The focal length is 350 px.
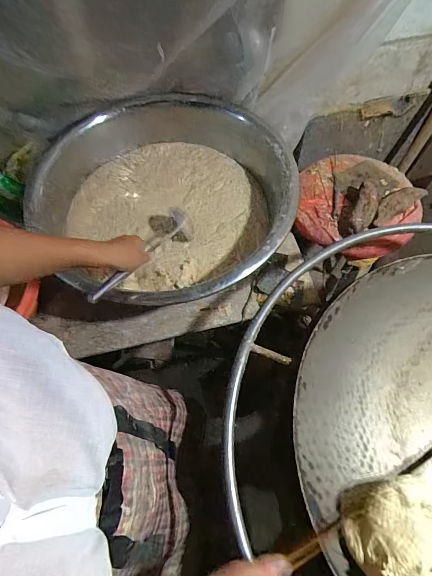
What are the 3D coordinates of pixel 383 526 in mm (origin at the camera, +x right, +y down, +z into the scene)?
(199, 283, 421)

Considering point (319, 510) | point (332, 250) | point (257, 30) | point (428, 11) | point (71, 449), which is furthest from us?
point (428, 11)

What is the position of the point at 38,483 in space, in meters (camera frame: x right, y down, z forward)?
(-0.125, 0.138, 0.249)

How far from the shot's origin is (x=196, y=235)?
2.761ft

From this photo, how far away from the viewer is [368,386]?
1.775ft

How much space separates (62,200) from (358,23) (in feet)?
2.616

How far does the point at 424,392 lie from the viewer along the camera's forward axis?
21.00 inches

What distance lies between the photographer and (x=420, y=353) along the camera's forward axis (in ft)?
1.846

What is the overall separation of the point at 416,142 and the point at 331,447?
1.060m

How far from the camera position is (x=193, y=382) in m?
1.340

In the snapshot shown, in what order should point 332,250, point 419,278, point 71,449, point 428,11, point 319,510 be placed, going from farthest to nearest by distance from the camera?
point 428,11 → point 332,250 → point 419,278 → point 319,510 → point 71,449

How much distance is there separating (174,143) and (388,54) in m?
0.611

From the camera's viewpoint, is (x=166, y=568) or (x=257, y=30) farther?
(x=257, y=30)

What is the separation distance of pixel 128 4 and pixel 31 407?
0.776 metres

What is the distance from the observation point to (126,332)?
80.3 cm

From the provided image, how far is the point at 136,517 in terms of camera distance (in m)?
0.425

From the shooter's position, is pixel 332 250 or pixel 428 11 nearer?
pixel 332 250

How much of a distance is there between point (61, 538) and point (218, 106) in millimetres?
934

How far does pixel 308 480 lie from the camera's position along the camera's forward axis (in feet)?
1.590

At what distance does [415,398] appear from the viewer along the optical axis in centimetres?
52.9

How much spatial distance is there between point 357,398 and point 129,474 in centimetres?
34.0

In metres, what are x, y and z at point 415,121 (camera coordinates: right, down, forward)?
(0.617, -0.517, 1.098)

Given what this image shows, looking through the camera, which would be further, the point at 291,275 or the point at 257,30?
the point at 257,30
